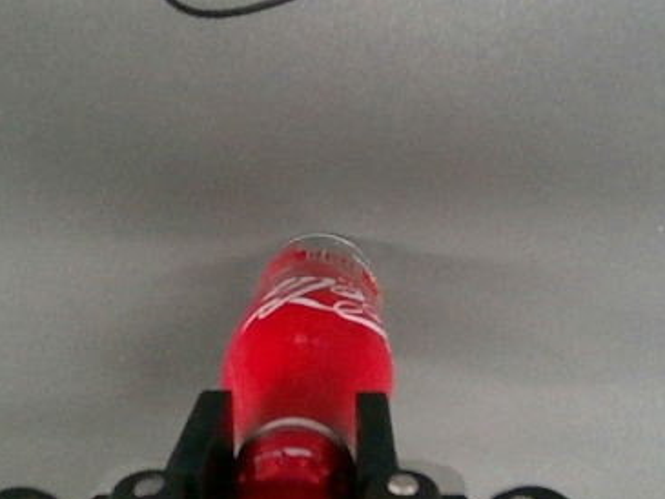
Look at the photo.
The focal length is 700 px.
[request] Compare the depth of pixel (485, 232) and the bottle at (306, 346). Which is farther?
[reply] Pixel (485, 232), it's more distant.
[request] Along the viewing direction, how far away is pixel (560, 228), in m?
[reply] About 0.310 m from the camera.
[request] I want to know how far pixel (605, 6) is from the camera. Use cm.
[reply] Depth: 29.1 cm.
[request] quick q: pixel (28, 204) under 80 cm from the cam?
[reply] yes
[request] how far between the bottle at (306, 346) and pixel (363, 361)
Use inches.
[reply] Straight line: 0.6 in.
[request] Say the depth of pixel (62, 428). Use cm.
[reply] Approximately 32.7 cm.
